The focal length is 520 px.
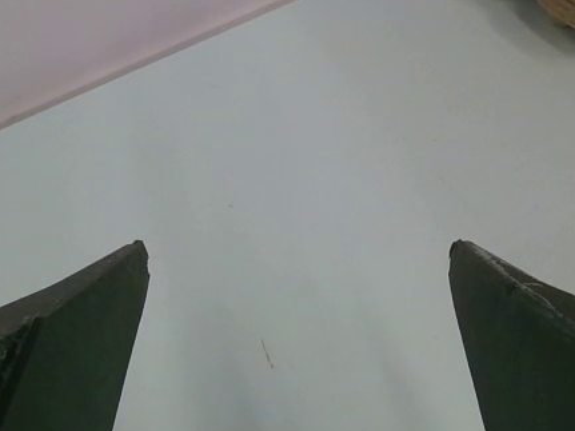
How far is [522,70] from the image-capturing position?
1.608 ft

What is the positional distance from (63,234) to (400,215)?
13.07 inches

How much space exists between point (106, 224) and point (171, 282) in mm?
104

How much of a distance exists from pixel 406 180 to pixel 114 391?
0.373m

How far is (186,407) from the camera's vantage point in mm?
411

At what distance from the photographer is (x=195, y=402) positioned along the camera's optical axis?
41.2 centimetres

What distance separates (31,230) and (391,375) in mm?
387

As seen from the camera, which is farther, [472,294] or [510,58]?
[510,58]

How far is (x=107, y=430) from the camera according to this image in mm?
123

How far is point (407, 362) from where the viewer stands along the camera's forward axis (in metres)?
0.387

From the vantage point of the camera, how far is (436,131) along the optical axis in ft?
1.573

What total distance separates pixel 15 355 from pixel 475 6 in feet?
1.902

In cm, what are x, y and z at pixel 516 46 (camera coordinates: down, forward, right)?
(-17.0, 50.7, 23.0)

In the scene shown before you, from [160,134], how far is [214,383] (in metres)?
0.276

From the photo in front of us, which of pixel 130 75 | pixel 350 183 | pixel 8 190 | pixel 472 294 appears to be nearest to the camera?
pixel 472 294

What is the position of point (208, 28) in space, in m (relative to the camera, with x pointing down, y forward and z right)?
(-0.231, 0.637, -0.097)

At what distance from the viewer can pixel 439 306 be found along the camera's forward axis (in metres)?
0.401

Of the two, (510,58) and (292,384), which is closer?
(292,384)

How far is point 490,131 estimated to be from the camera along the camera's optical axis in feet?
1.526

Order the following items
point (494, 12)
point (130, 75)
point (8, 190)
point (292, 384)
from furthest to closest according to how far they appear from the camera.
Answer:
point (130, 75) → point (8, 190) → point (494, 12) → point (292, 384)

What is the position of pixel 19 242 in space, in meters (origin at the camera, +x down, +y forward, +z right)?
(0.027, 0.536, -0.272)

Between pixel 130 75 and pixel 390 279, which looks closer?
pixel 390 279

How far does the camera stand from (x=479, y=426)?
0.355 meters
